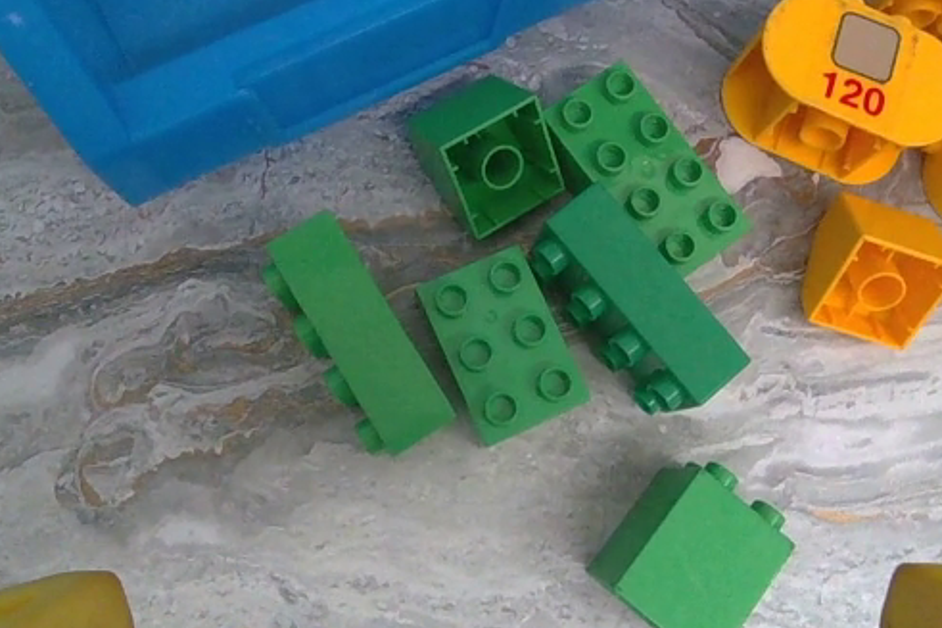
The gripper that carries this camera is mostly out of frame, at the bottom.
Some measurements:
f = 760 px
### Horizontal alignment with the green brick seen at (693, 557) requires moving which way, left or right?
Right.

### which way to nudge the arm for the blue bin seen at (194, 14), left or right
Left.

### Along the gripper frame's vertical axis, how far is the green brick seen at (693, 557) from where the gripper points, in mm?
Down by 62 millimeters.

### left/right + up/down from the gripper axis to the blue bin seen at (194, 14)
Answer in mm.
Left by 95 millimeters, then up by 59 millimeters.

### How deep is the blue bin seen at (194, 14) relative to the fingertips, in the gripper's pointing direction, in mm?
About 181 millimeters.

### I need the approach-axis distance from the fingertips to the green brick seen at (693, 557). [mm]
About 77 millimeters.

